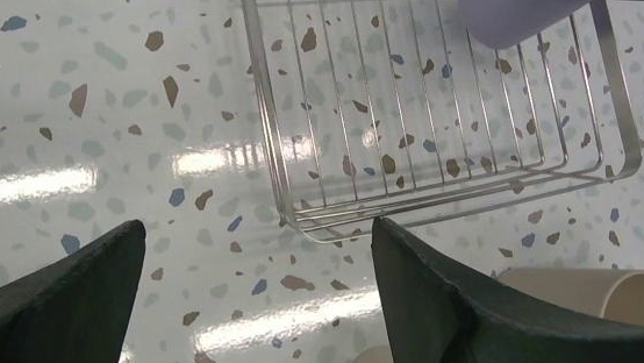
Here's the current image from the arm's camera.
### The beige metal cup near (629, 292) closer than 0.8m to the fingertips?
yes

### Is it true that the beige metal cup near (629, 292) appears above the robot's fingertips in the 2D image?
no

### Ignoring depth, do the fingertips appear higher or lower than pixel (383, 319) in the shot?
higher

